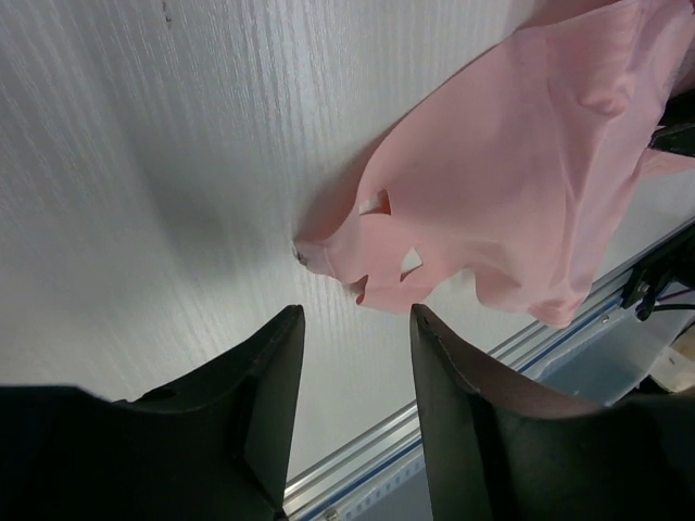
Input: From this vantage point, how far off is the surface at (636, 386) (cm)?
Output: 96.0 centimetres.
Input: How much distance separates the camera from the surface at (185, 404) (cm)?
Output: 6.3 centimetres.
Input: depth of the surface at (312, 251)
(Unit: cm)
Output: 17.4 centimetres.
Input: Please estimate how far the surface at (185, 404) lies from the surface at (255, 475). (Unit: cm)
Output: 3.1 centimetres.
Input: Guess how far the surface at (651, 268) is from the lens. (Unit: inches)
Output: 17.5 inches.
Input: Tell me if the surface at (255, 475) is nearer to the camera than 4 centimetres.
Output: No.
